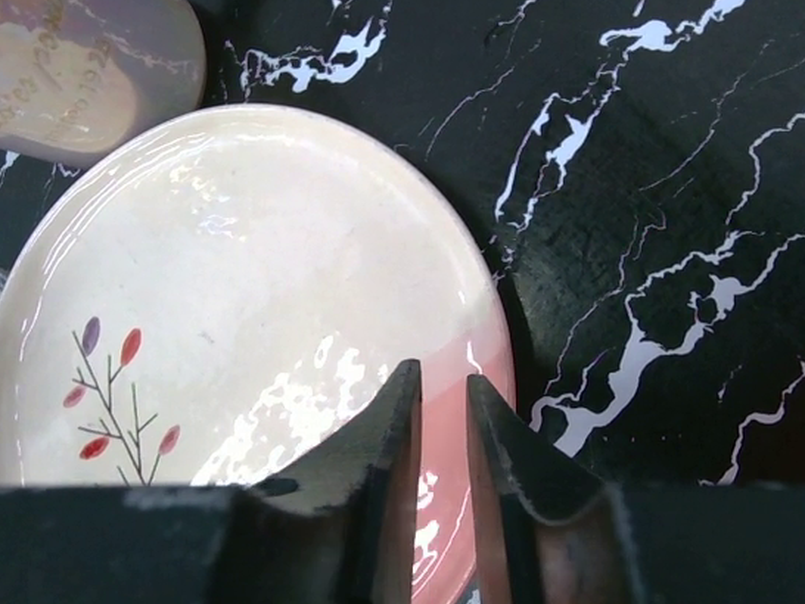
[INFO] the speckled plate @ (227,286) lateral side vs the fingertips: left
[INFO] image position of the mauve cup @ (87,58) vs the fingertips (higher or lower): higher
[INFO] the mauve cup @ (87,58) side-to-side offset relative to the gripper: left by 11.8 cm
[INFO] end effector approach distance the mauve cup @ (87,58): 10.7 cm
